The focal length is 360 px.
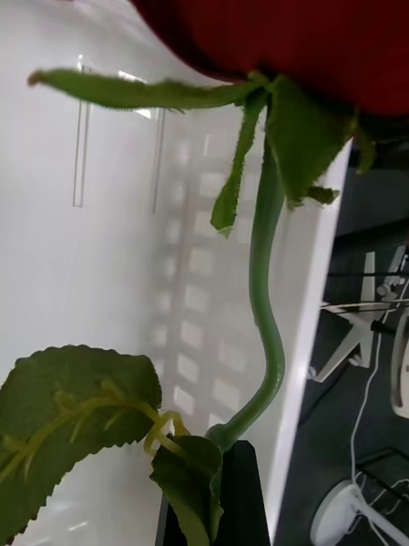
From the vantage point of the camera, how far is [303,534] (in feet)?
6.928

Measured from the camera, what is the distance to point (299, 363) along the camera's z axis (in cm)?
18.6

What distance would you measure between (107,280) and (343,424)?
2247mm

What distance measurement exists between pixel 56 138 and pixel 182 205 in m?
0.086

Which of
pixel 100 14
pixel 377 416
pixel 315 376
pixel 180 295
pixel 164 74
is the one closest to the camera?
pixel 100 14

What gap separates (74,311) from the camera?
216 mm

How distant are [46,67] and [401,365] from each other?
1.501 metres

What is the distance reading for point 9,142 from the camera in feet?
0.582

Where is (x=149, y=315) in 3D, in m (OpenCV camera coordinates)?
(-0.037, 0.029, 0.246)

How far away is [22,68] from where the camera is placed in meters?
0.174

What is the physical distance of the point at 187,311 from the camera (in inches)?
9.73

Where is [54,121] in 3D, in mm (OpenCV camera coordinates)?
(-79, -79, 187)

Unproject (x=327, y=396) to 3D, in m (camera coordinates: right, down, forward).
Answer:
(0.665, 0.671, 1.926)

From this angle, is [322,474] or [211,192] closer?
[211,192]

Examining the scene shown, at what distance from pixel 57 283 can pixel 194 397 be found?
0.118 metres

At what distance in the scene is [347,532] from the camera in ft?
7.461

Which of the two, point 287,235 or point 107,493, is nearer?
point 287,235

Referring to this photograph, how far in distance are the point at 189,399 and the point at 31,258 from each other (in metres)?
0.139

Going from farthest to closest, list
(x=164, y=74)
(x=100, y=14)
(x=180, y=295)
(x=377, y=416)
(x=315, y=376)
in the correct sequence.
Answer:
1. (x=377, y=416)
2. (x=315, y=376)
3. (x=180, y=295)
4. (x=164, y=74)
5. (x=100, y=14)

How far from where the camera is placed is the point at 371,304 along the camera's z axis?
1858 mm

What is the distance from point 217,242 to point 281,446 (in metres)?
0.123

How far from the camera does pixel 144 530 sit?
243 mm

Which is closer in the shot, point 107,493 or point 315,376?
point 107,493
